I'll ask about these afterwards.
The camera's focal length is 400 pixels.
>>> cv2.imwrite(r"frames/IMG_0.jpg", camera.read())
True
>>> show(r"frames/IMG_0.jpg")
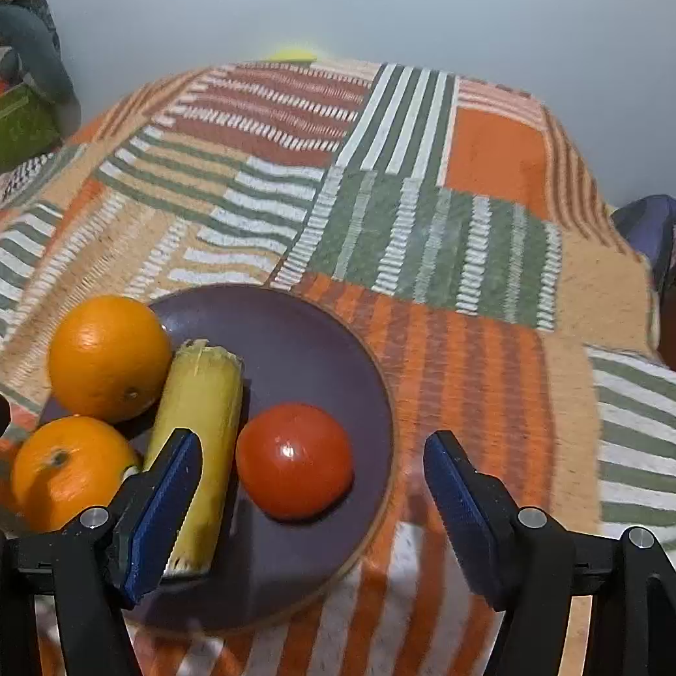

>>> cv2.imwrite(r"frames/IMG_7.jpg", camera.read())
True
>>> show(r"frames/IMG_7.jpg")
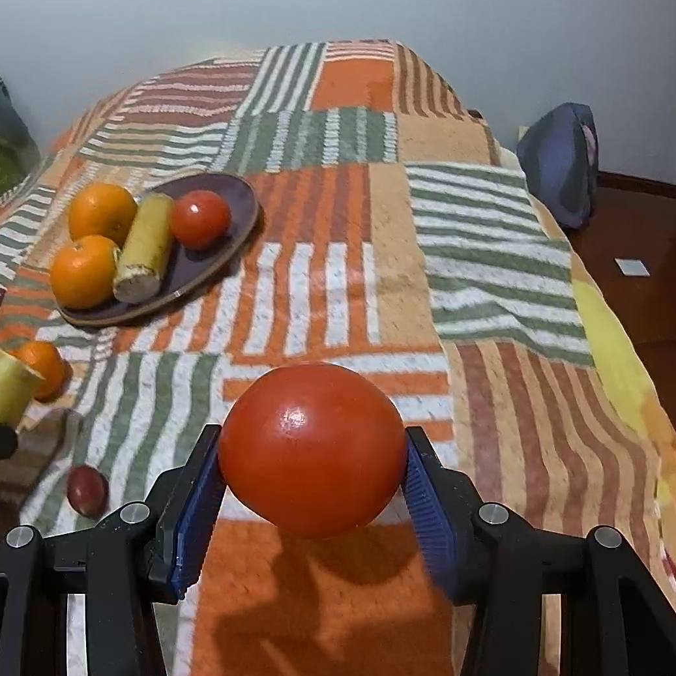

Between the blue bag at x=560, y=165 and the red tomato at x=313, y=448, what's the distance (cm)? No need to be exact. 139
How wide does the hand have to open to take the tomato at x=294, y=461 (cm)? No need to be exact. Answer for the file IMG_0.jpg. 5
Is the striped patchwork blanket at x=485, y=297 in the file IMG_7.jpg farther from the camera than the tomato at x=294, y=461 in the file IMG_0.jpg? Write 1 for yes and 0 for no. 1
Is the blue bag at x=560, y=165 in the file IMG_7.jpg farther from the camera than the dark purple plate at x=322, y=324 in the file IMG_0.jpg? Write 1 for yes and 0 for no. 1
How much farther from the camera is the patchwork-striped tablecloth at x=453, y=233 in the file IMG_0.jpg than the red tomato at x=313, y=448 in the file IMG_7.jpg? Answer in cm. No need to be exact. 22
